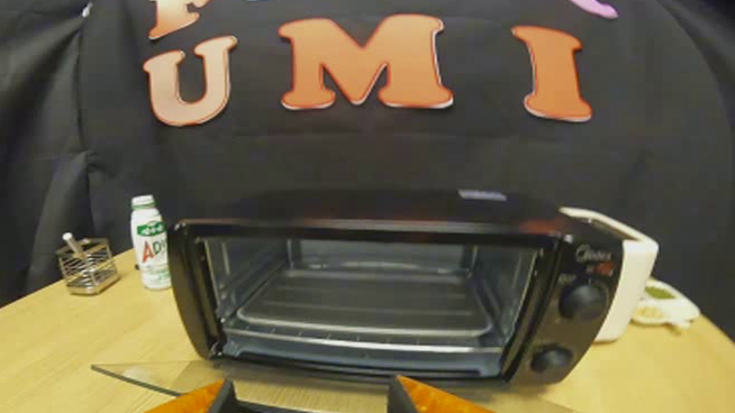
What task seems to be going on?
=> The gripper seems to be opening or closing the door of an appliance.
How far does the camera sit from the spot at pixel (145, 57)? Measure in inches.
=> 28 inches
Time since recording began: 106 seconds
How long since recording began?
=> It has been 106 seconds since recording began.
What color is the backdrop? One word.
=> Black
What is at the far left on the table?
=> It is a small metal wire basket with something sticking out of it.
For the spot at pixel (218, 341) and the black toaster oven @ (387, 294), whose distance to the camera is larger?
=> the black toaster oven @ (387, 294)
